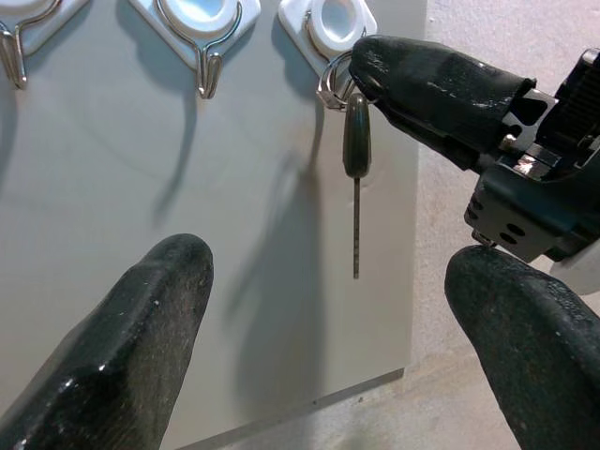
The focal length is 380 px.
The point at x=274, y=95 and the point at x=71, y=62: which one is nearer to the camera? Return JSON. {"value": "point at x=71, y=62"}
How far back from the lens is the point at x=587, y=284 in cm? Roughly is fine. Return JSON. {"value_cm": 13}
closer one? the point at x=277, y=372 / the point at x=62, y=55
Return JSON. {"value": "point at x=62, y=55"}
For this image, determine the depth of the point at x=474, y=325. Give it in cm. Roughly is fine. Return JSON. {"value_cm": 9}
I want to know how far the point at x=28, y=88 is from the camera. Give it in cm. Roughly is fine. Return JSON. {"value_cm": 13}
